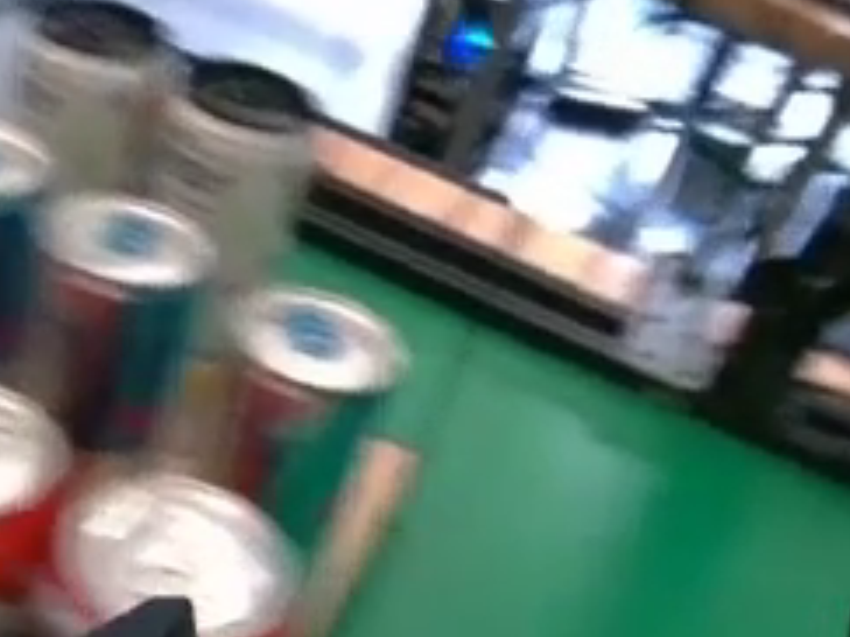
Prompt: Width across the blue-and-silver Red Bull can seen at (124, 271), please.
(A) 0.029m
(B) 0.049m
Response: (B) 0.049m

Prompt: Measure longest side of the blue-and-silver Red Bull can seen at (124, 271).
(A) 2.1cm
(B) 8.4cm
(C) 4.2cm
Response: (B) 8.4cm

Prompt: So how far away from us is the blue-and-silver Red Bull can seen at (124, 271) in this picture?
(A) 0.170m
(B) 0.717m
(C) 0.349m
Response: (C) 0.349m

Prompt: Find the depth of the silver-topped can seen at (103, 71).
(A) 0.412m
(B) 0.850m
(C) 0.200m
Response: (A) 0.412m

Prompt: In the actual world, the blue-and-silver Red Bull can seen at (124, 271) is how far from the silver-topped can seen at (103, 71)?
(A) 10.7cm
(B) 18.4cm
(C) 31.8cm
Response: (A) 10.7cm

